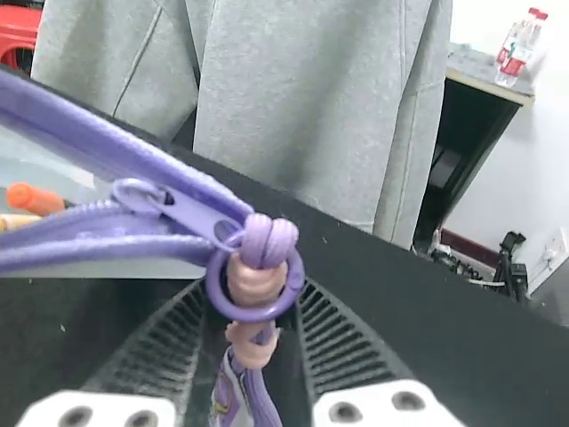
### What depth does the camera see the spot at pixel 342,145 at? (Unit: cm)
About 51.6cm.

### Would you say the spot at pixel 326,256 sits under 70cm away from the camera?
Yes.

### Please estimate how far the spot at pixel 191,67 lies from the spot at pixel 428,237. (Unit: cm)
About 146.4cm.

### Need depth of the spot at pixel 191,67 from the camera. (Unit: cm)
About 51.5cm.

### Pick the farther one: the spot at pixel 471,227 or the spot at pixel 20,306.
The spot at pixel 471,227.

